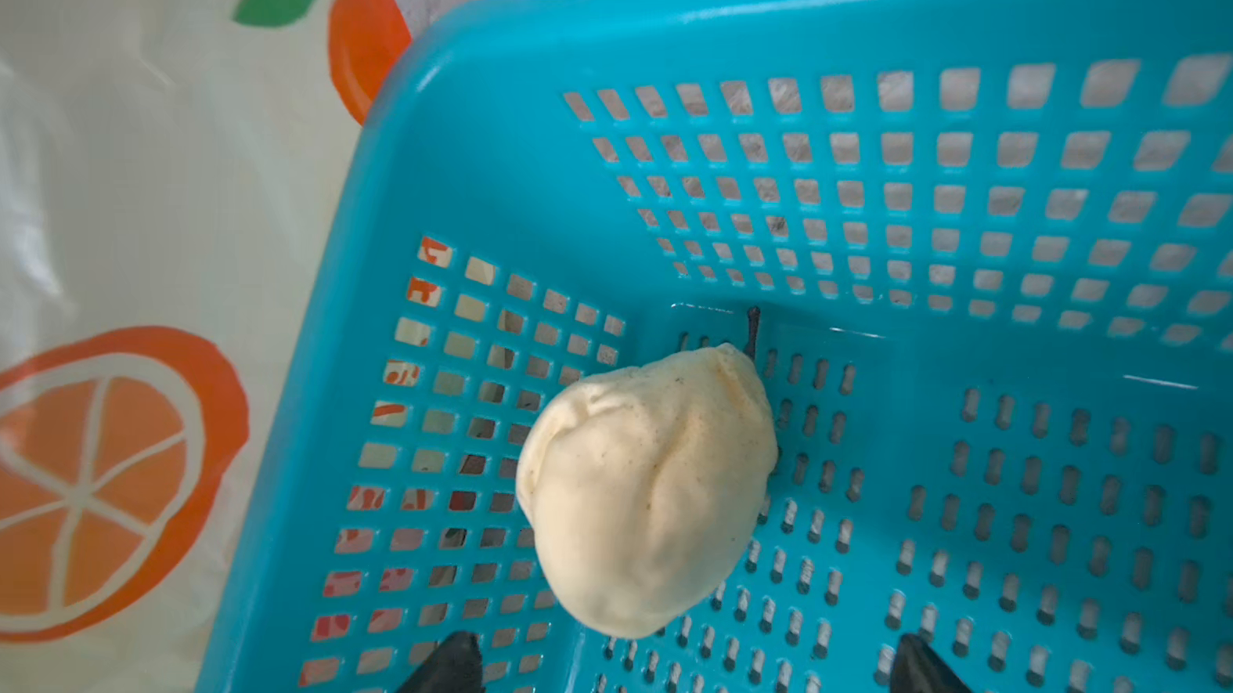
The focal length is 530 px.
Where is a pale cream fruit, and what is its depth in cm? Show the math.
Position in the image: (650, 492)
Endpoints: (533, 535), (779, 453)
Span in the image = √((779 − 533)² + (535 − 453)²) = 259 px
True span ≈ 6.9 cm
Depth = focal length × true span ÷ span in the image = 530 × 6.9 ÷ 259 = 14.1 cm
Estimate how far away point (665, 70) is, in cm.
10.7
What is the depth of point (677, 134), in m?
0.123
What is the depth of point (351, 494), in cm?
13.7
